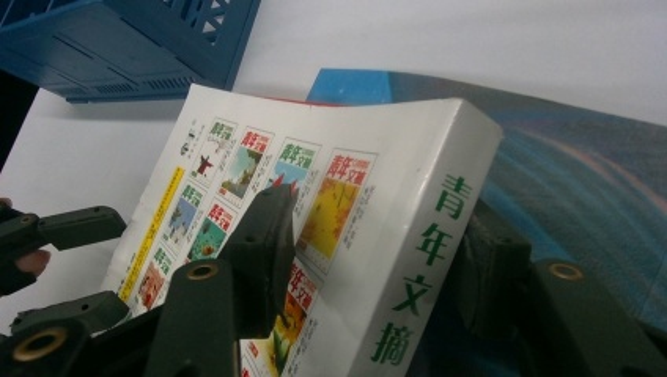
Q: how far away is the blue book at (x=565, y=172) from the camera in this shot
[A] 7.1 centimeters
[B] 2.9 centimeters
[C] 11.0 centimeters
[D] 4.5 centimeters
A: C
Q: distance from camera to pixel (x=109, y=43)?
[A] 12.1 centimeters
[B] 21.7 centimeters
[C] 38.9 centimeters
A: B
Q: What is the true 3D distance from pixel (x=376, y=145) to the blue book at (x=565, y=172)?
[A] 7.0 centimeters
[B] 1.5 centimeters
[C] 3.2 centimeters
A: A
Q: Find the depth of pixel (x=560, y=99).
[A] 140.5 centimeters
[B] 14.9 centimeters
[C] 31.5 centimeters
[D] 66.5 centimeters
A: B
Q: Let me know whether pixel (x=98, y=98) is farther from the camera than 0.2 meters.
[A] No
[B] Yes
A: B
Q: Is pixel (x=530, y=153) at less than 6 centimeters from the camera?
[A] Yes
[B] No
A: B
